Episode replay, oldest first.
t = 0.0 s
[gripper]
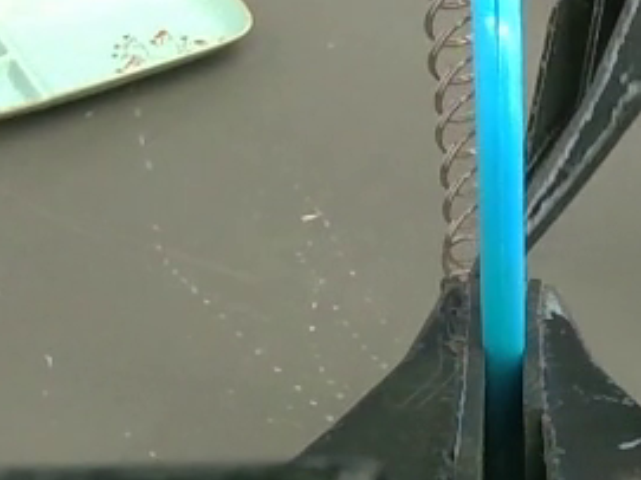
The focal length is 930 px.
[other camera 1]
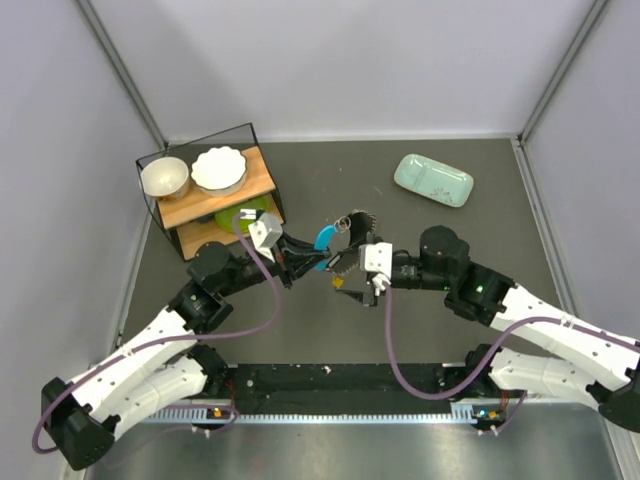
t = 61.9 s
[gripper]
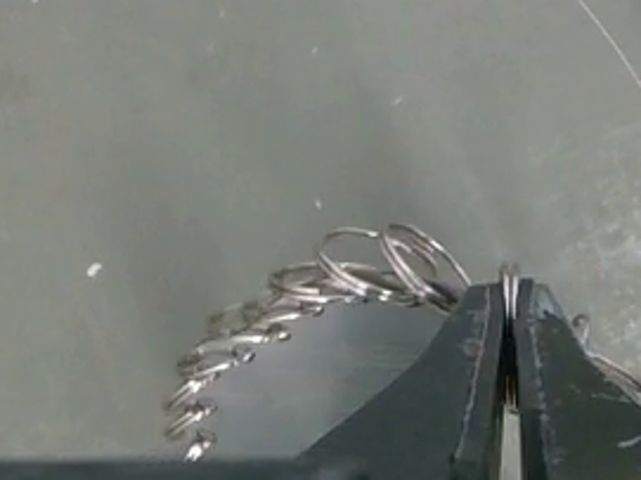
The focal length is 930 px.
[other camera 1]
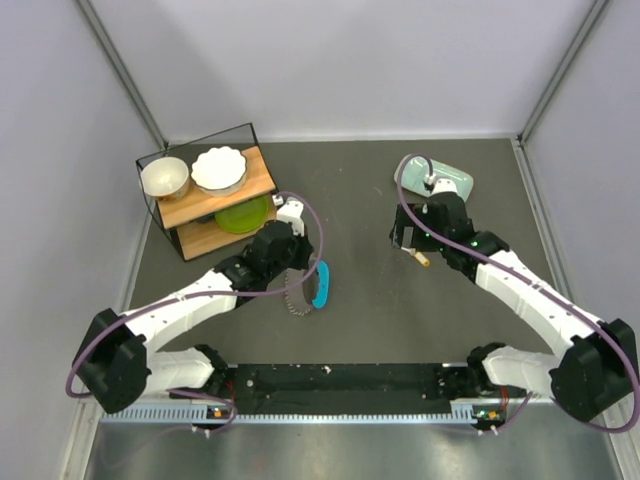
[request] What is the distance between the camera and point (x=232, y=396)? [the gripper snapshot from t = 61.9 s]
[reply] approximately 26.8cm
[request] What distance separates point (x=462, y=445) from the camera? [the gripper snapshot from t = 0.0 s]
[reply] approximately 8.4cm
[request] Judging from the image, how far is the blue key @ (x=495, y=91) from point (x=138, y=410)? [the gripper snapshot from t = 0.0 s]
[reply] approximately 40.7cm
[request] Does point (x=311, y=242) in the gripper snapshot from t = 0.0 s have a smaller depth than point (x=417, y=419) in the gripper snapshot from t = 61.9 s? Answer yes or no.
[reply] no
